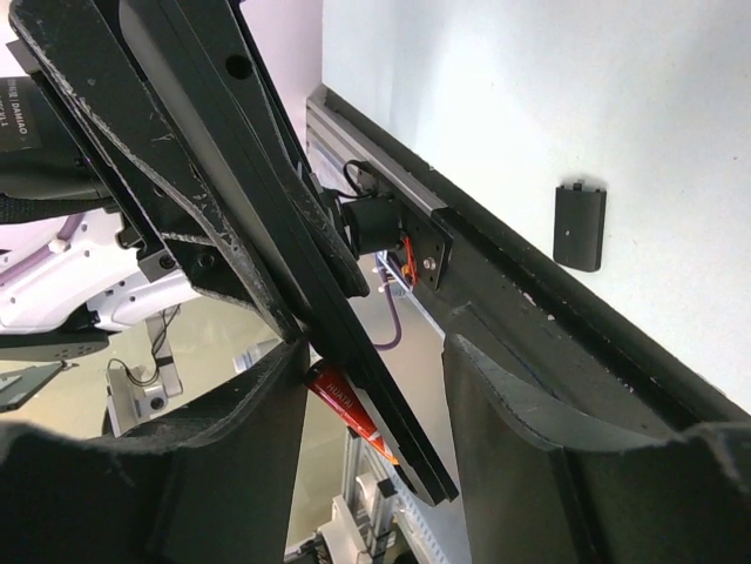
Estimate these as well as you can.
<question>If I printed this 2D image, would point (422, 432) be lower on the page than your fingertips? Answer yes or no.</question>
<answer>Yes.</answer>
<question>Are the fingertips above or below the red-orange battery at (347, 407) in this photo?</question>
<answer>In the photo, the fingertips are above the red-orange battery at (347, 407).</answer>
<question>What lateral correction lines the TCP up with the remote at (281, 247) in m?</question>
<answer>Roughly 0.02 m to the left.</answer>
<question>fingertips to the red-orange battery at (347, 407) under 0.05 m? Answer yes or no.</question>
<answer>yes</answer>
